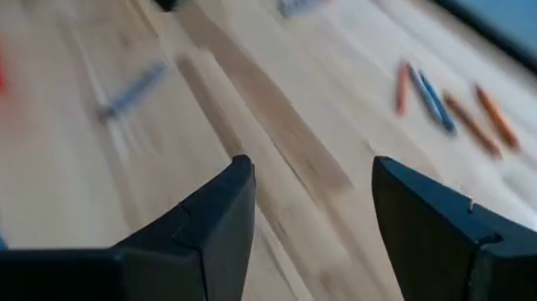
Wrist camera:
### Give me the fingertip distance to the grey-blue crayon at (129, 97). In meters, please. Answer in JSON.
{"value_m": 0.321}

